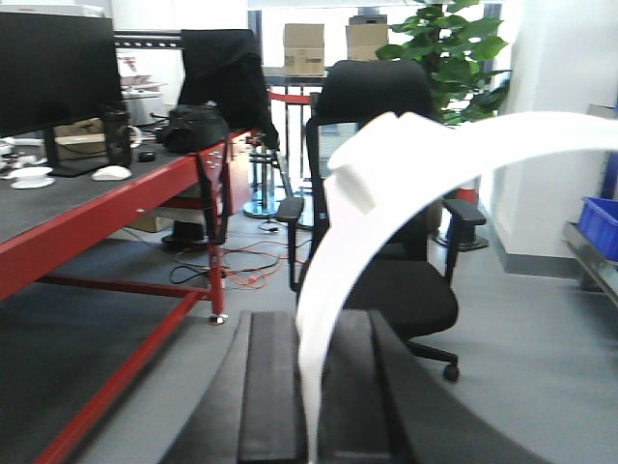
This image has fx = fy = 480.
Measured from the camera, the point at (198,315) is 208.9 cm away.
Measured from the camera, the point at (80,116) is 152.9 cm away.
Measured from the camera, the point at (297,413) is 7.8 cm away.
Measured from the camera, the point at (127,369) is 158.0 cm away.
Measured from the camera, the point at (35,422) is 152.0 cm away.
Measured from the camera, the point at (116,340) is 191.4 cm away.
